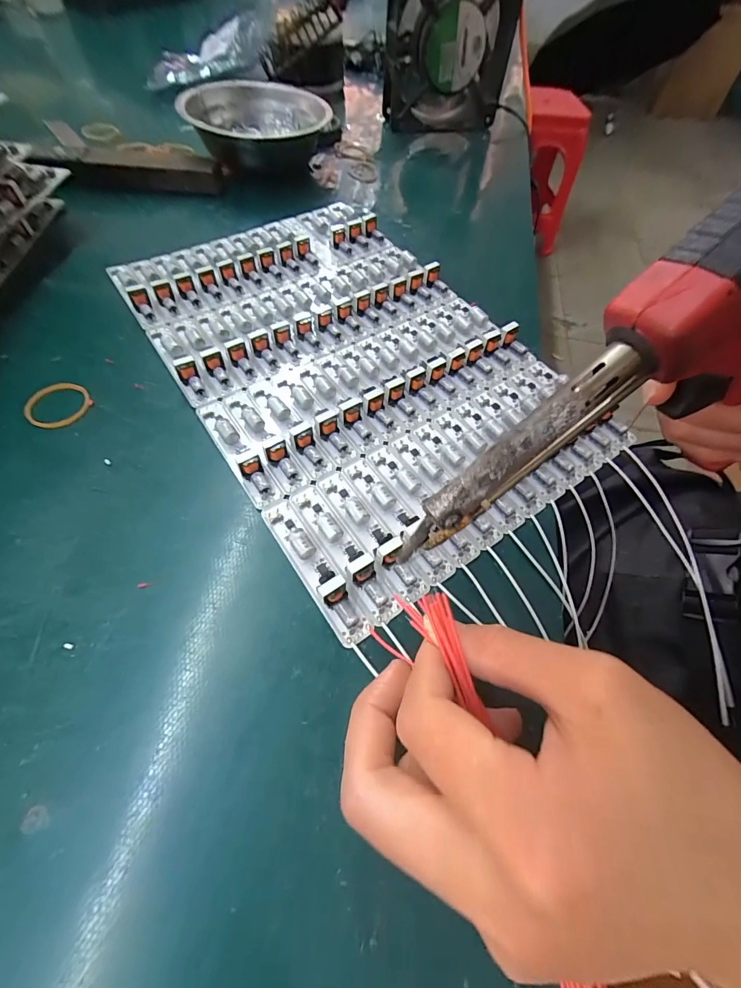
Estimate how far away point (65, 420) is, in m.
0.22
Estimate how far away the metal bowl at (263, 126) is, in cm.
37.6
